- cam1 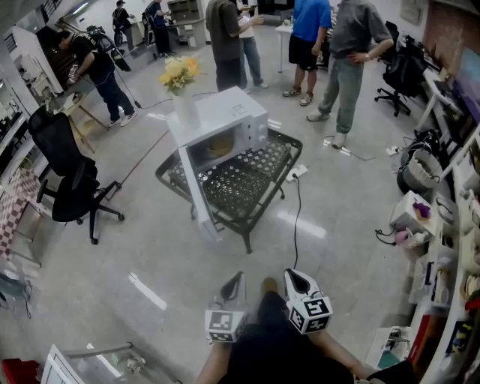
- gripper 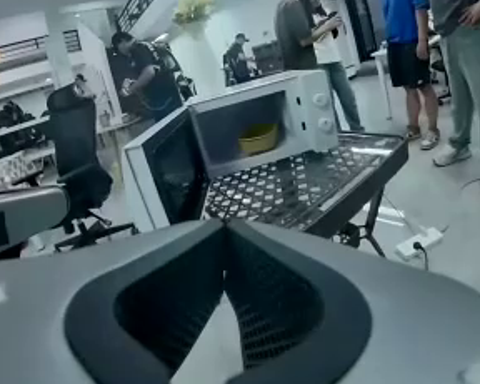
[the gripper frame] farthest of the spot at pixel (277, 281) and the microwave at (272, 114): microwave at (272, 114)
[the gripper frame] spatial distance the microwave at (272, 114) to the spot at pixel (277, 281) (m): 0.836
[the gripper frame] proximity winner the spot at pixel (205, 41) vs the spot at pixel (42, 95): spot at pixel (205, 41)
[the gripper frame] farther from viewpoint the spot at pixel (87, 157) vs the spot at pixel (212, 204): spot at pixel (87, 157)
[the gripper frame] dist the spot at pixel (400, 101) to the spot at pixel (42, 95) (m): 5.032
